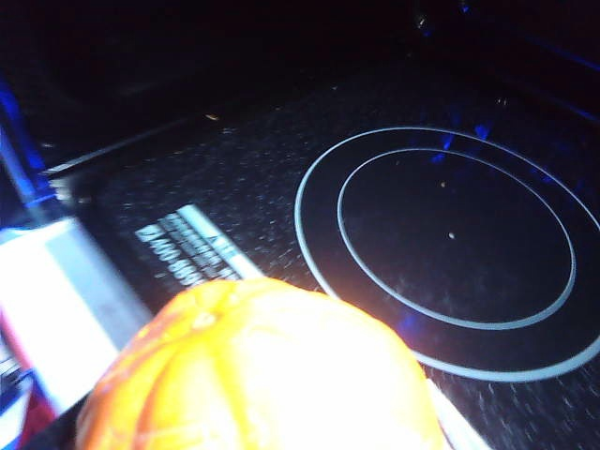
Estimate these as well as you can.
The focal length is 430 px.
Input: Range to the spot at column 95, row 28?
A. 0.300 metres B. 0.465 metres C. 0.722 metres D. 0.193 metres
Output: D
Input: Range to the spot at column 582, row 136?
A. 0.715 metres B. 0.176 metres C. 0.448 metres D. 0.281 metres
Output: D
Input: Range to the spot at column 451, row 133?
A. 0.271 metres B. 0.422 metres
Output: A
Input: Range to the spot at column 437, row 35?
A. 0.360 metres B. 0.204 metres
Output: A
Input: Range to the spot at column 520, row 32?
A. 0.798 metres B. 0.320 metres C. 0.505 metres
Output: B
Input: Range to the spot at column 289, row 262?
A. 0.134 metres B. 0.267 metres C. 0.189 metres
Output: C
